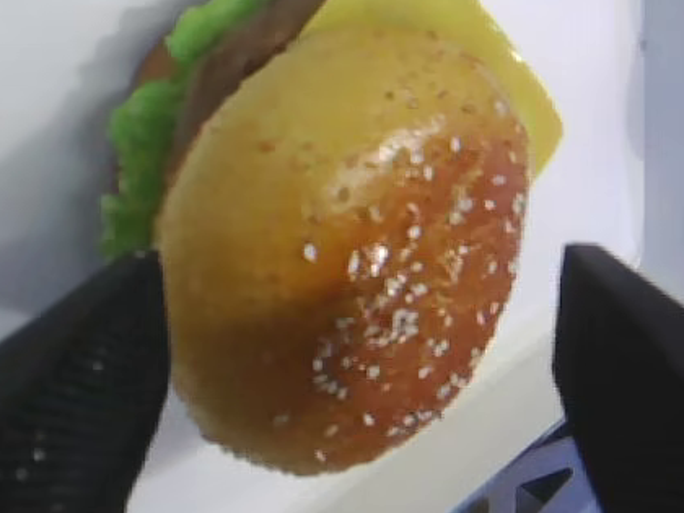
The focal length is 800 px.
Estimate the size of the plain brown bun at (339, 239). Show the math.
Real span ≈ 8.6 cm
Endpoints: (250, 458), (424, 33)
Apparent span = √((424 − 250)² + (458 − 33)²) = 459 px
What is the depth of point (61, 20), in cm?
16.7
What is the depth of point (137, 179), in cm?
16.3
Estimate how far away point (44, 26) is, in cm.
16.5
